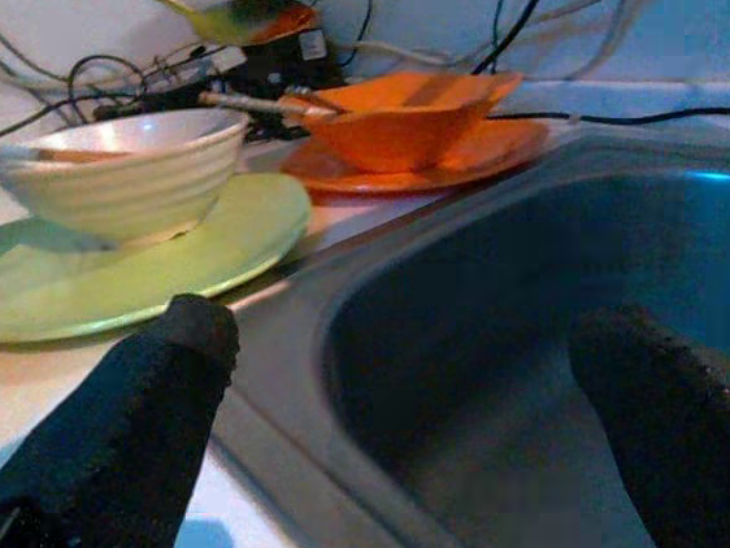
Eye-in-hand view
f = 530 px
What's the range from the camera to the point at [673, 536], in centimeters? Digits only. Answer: 7.4
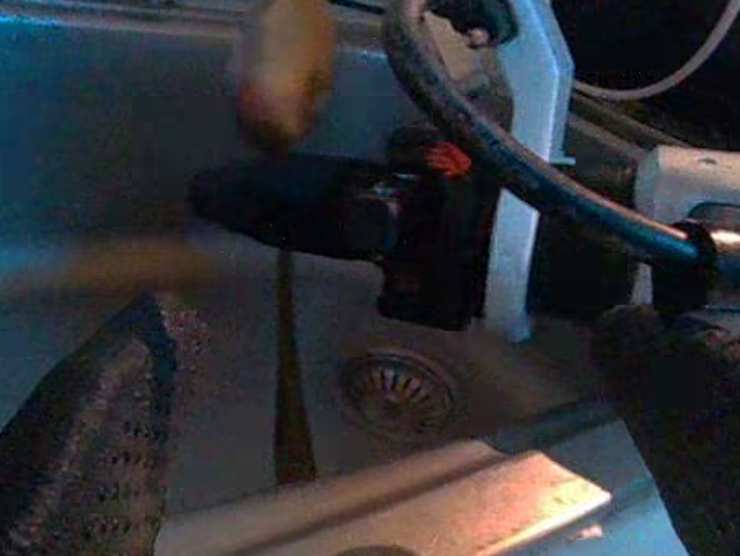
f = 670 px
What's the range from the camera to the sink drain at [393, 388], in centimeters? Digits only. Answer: 44.3
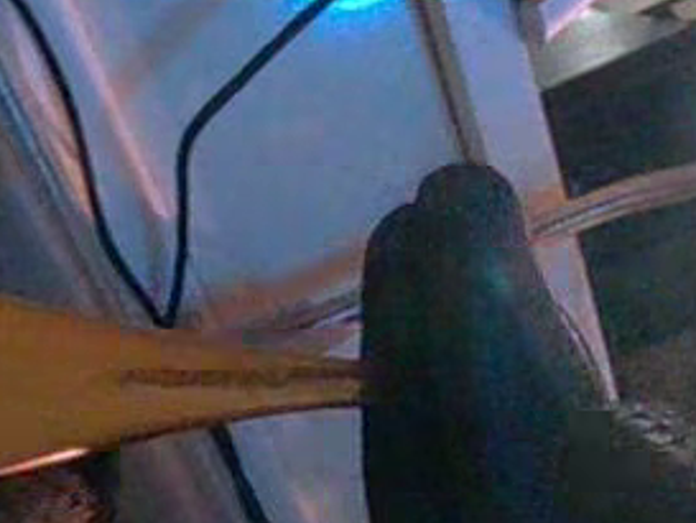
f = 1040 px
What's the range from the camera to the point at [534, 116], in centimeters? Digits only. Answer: 52.4
